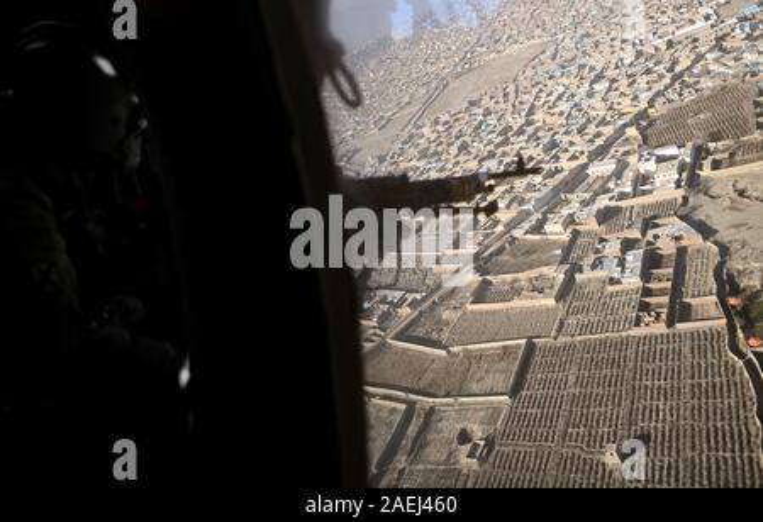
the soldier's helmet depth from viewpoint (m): 1.84
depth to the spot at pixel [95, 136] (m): 1.85
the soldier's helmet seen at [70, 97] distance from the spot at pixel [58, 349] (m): 0.47
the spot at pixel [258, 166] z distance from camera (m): 1.83
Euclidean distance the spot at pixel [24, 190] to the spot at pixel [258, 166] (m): 0.44
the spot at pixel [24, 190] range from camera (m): 1.83
